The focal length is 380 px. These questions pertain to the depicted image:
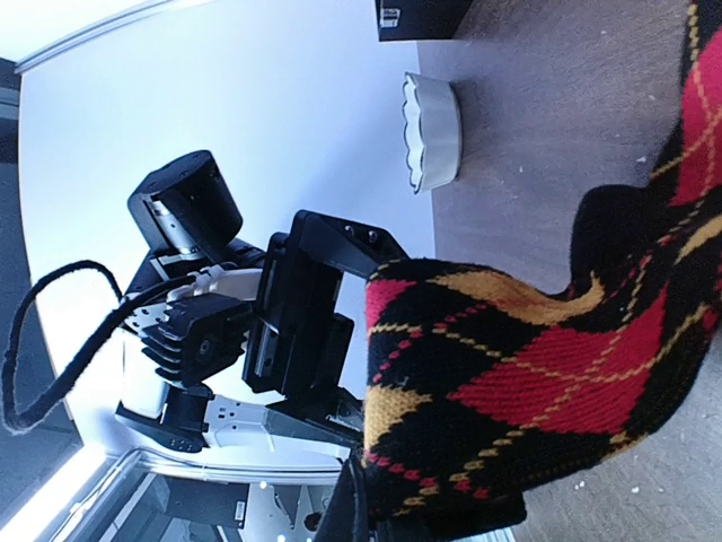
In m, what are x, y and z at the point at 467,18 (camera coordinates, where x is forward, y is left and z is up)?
(0.281, -0.089, 0.221)

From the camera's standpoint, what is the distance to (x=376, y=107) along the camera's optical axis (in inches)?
24.46

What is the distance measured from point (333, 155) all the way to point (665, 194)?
1.926ft

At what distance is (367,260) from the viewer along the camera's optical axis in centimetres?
18.6

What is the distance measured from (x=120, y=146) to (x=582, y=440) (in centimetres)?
82.0

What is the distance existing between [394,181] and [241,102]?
0.309 m

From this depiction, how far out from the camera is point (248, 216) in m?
0.653

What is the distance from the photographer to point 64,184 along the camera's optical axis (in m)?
0.634

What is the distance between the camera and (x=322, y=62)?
23.85 inches

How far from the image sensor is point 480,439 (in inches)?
2.86

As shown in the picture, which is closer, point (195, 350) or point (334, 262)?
point (195, 350)

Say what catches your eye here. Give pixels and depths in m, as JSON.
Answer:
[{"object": "fabric", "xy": [508, 373], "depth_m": 0.080}]

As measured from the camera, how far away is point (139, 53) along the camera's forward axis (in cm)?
59.0

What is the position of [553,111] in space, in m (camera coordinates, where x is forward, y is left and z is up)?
(0.175, -0.099, 0.083)

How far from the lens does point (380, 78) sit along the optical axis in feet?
2.004

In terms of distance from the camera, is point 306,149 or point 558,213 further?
point 306,149

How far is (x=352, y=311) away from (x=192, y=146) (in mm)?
425

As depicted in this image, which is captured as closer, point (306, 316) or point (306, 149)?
point (306, 316)
